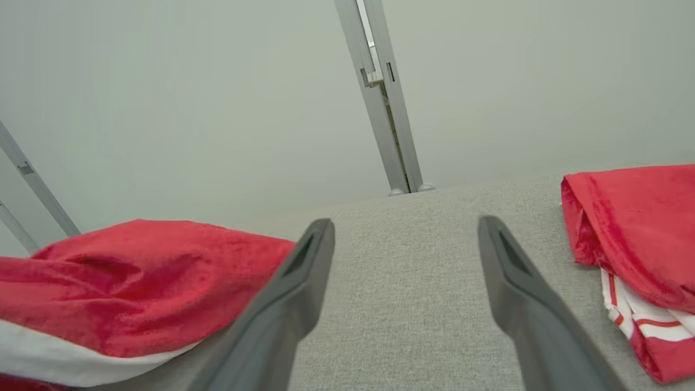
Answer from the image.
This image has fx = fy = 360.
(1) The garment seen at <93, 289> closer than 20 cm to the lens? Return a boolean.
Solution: False
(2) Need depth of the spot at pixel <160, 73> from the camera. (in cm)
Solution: Maybe 82.9 cm.
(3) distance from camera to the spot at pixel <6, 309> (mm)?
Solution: It's 251 mm away.
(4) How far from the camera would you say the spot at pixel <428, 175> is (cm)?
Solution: Its depth is about 77.2 cm.
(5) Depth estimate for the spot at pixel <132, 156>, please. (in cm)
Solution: Looks like 96.5 cm.
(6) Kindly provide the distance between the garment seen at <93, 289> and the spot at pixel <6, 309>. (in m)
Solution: Around 0.049 m.
